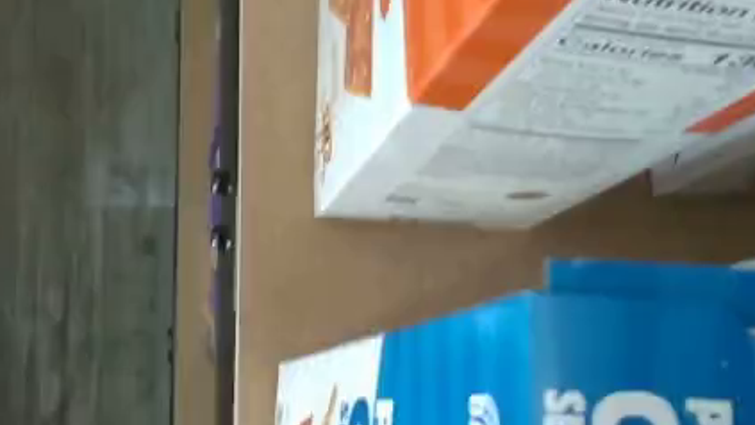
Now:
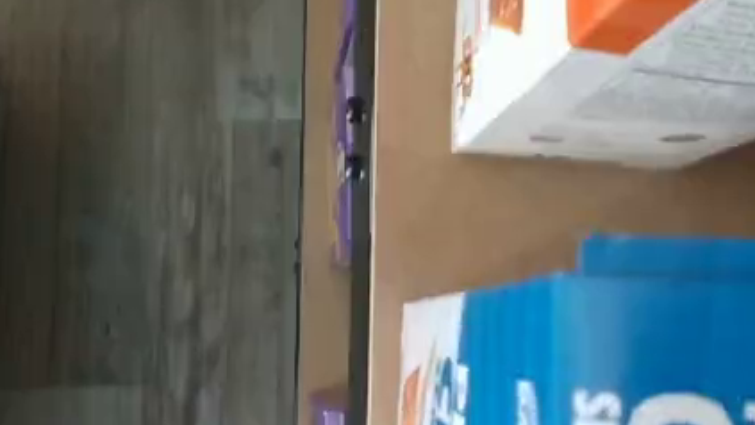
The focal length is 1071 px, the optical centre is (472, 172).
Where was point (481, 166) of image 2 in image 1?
[343, 231]
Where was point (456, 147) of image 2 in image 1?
[318, 211]
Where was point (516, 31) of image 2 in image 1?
[367, 96]
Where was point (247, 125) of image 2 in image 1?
[118, 214]
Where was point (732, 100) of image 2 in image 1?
[564, 155]
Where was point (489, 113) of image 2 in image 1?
[346, 175]
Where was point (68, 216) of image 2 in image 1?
out of view
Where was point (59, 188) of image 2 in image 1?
out of view
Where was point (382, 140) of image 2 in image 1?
[247, 207]
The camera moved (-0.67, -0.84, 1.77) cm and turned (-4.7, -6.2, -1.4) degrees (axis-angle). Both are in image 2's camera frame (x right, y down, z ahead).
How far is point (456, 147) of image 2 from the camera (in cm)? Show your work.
Match in image 1: (318, 211)
Lens distortion: small
With the camera's turn undone = (318, 211) rotated by (4.7, 6.2, 1.4) degrees = (435, 121)
Disparity in y = 121 - 147 = -26 px
Pixels from centre = 121 - 172 = -51 px
Depth = (focal length × move down - pixels from centre × move ahead) / disparity = (1071 × (-0.84) - (-51) × 1.77) / (-26) = (-899.64 - (-90.27)) / (-26) = -809.37 / (-26) = 31.1 cm
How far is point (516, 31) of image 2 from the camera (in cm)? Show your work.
Match in image 1: (367, 96)
Lens distortion: small
With the camera's turn undone = (367, 96) rotated by (4.7, 6.2, 1.4) degrees = (486, 6)
Disparity in x = 486 - 516 = -30 px
Pixels from centre = 486 - 472 = 14 px
Depth = (focal length × move right - pixels from centre × move ahead) / disparity = (1071 × (-0.67) - 14 × 1.77) / (-30) = (-717.57 - 24.78) / (-30) = -742.35 / (-30) = 24.7 cm
